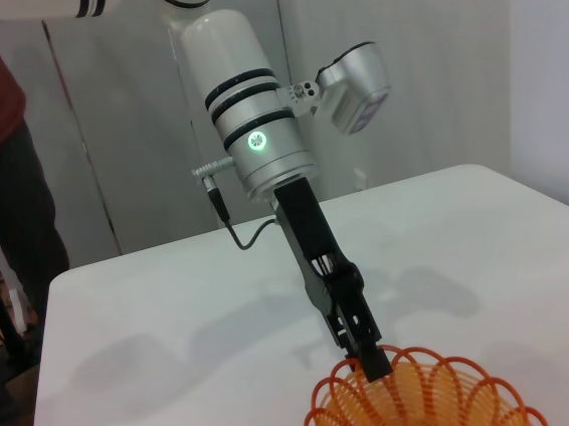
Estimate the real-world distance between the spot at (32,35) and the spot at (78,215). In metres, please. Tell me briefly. About 0.55 meters, straight-line.
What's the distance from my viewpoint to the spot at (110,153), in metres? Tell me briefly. 1.85 meters.
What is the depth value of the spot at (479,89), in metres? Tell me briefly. Somewhere near 0.91 meters.
